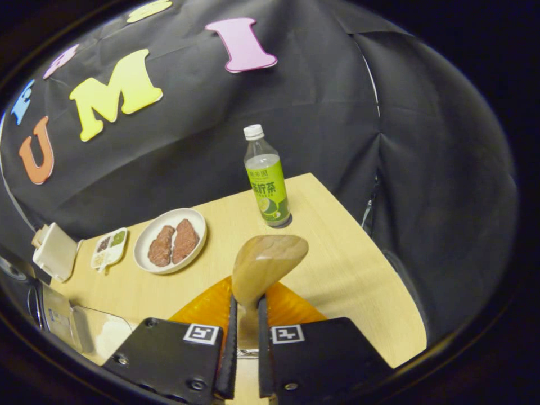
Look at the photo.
Not the pixel distance, the real one: how far is the green tea bottle at pixel (268,180) from the wooden table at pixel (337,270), in inches?
Answer: 7.9
Which one is closer up, the wooden table or the wooden spoon?
Answer: wooden spoon
In this image, which is closer: the small divided dish or the green tea bottle?
Answer: green tea bottle
How wide must the gripper open to fit around the green tea bottle, in inches?
Answer: 2.3
